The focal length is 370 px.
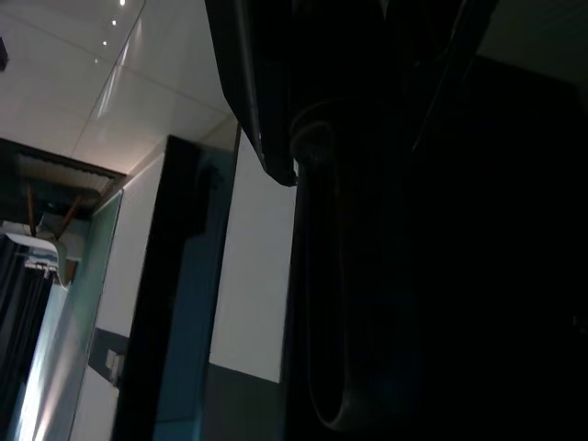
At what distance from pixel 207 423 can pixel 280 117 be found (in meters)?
1.062

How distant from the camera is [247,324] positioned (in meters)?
0.925

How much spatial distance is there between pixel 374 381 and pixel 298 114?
0.066m

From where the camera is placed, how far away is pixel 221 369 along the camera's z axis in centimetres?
96.3

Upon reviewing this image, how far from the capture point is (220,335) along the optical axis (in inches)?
39.72

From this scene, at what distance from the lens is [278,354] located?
802 mm

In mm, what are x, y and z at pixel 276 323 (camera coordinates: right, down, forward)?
(-42, 223, 838)

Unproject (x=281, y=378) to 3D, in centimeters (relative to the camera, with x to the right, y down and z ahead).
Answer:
(-2.7, 32.2, 77.3)

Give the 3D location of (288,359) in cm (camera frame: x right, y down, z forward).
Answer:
(-1.4, 28.1, 76.9)

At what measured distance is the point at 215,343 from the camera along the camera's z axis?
1.021 m

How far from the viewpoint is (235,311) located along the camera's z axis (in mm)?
981

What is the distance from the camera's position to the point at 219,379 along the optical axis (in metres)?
0.962

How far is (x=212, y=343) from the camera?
1.037 m

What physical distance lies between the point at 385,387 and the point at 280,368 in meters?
0.742

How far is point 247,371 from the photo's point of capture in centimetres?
87.6
